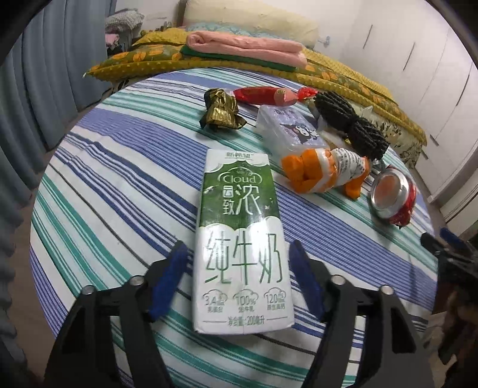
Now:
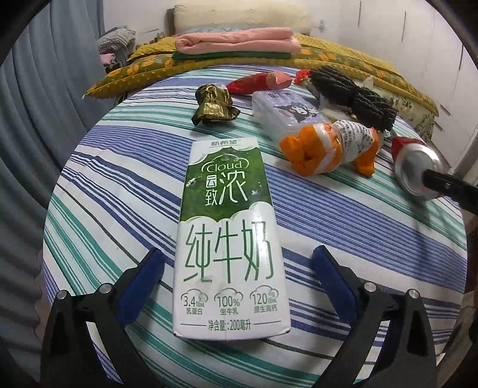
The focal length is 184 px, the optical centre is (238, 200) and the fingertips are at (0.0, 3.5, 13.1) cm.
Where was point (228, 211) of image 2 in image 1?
[244, 221]
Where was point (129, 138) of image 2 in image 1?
[131, 129]
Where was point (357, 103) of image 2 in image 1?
[354, 131]
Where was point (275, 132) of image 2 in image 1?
[277, 148]
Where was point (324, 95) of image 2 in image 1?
[324, 117]
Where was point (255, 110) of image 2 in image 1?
[259, 122]
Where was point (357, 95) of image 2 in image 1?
[355, 123]
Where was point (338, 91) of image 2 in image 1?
[338, 117]
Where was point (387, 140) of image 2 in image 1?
[375, 167]
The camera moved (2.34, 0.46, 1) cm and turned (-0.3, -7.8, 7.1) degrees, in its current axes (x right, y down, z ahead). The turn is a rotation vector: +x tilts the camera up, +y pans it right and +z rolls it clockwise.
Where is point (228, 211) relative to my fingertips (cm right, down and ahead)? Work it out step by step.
Same point in image 1: (244, 221)
Lens distortion: small
With the camera's turn undone = (244, 221) rotated by (0.3, 7.8, -7.1) degrees = (272, 218)
Parallax in x = 272 - 228 = 44 px
Pixels from centre = 272 - 238 = 34 px
Depth = (focal length * move right - pixels from centre * move ahead) / parallax = (184 * 2.34 - 34 * 1) / 44 = (430.56 - 34) / 44 = 396.56 / 44 = 9.0 cm
Right of the camera = (x - centre x) * depth / focal length = (228 - 238) * 9.0 / 184 = -0.5 cm
Down from the camera = (y - centre y) * depth / focal length = (211 - 200) * 9.0 / 184 = 0.5 cm
From the fingertips = (right, down, depth) - fingertips = (-0.5, 0.5, 9.0) - (0.0, 3.5, 13.1) = (-0.5, -3.0, -4.1) cm
Would the fingertips close on that exact spot? no
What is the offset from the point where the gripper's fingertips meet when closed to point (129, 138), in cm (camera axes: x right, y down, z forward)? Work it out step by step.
Same point in image 1: (131, 129)
Lens distortion: large, but it mostly cancels out here
With the camera's turn undone = (131, 129) rotated by (0.3, 7.8, -7.1) degrees = (155, 144)
Parallax in x = 155 - 129 = 26 px
Pixels from centre = 155 - 238 = -83 px
Depth = (focal length * move right - pixels from centre * move ahead) / parallax = (184 * 2.34 - (-83) * 1) / 26 = (430.56 - (-83)) / 26 = 513.56 / 26 = 19.8 cm
Right of the camera ~ -14.2 cm
Down from the camera ~ -7.9 cm
From the fingertips = (right, down, depth) - fingertips = (-14.2, -7.9, 19.8) - (0.0, 3.5, 13.1) = (-14.2, -11.4, 6.7) cm
Would the fingertips close on that exact spot? no
